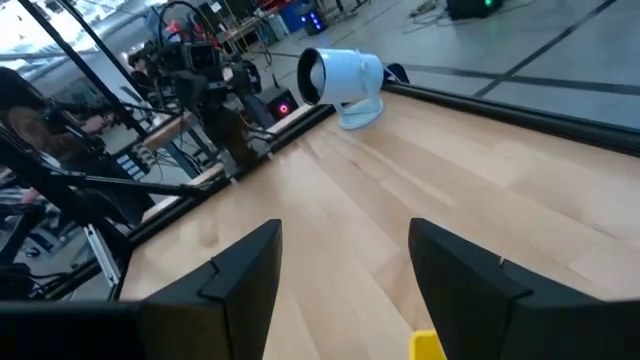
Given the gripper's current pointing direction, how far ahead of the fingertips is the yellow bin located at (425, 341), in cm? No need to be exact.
Close to 9 cm.
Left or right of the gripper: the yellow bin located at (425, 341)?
Right, I think.
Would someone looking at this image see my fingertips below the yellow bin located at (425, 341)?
No.
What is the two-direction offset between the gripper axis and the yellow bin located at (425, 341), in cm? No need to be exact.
It's 7 cm right and 14 cm down in the gripper's frame.
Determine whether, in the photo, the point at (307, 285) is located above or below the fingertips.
In the photo, the point at (307, 285) is below the fingertips.
